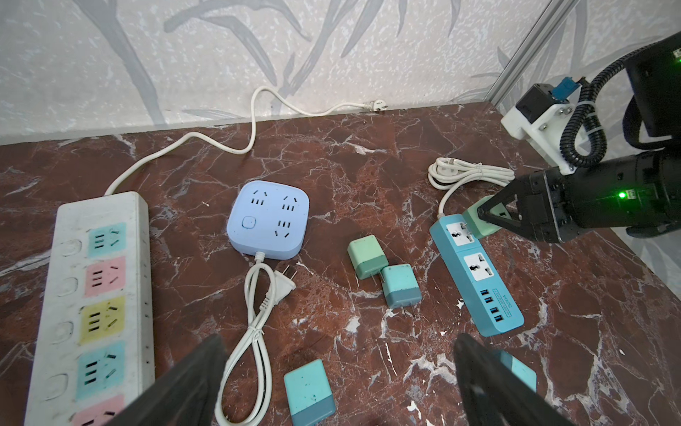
Query: Measured from the camera's view, what's the offset of the long white power strip near <93, 362> from the blue power strip near <493, 308> in left/right, up/down and forward/back?
(A) right by 41.9 centimeters, down by 1.0 centimeters and back by 9.6 centimeters
(B) left by 41.9 centimeters, down by 1.0 centimeters and back by 9.6 centimeters
Result: (B)
Query: Given the fingertips' 40 centimeters straight-line range, does the teal plug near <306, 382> lie in range?
(A) Yes
(B) No
Result: (A)
